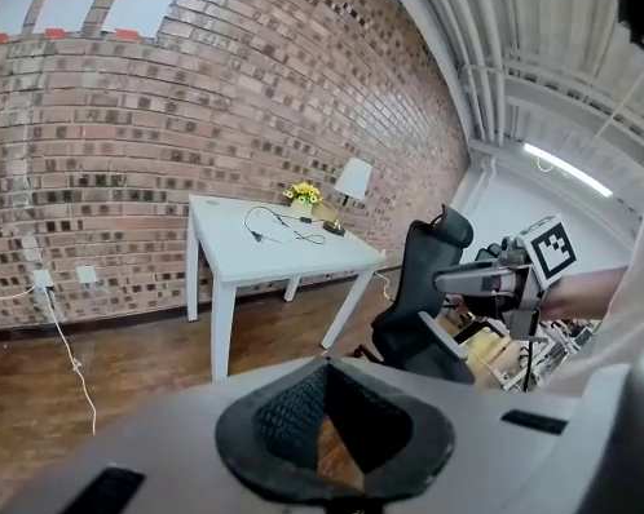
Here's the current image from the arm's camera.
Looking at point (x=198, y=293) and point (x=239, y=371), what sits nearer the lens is point (x=239, y=371).
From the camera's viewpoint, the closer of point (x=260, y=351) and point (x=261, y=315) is point (x=260, y=351).
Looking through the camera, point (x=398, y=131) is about 138.3 cm away.
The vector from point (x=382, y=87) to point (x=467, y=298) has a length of 145.6 cm.
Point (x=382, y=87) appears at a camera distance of 104.4 cm.
